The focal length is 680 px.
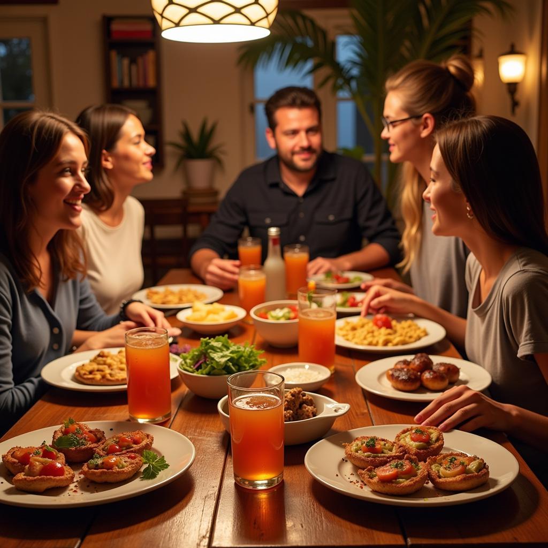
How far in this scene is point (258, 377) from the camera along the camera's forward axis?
164cm

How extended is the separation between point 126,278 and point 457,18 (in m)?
2.88

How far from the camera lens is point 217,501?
42.8 inches

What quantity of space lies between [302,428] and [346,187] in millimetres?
2381

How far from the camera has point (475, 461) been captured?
3.57 feet

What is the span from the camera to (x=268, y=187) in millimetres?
3521

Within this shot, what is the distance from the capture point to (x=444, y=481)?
1059mm

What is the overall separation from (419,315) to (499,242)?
0.48 meters

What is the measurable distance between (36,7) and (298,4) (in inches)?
87.5

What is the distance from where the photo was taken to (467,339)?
6.21 feet

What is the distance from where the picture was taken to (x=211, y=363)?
147 centimetres

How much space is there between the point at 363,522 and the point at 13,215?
4.41ft

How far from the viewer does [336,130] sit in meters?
6.00

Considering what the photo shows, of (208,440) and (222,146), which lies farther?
(222,146)

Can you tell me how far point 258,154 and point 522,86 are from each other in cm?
229

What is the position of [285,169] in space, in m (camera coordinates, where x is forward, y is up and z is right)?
(3.53, 0.54, 0.06)

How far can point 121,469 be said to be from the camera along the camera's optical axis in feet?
3.59

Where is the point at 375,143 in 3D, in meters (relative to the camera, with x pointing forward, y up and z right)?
(4.83, 0.92, 0.72)

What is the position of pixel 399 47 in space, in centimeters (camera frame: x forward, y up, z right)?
(457, 152, 84)

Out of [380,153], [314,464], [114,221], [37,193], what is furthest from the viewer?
[380,153]

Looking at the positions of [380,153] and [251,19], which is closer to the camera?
[251,19]

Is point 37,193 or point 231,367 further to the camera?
point 37,193

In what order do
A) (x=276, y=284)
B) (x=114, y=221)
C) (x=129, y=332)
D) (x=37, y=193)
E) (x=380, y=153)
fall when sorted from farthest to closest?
(x=380, y=153)
(x=114, y=221)
(x=276, y=284)
(x=37, y=193)
(x=129, y=332)
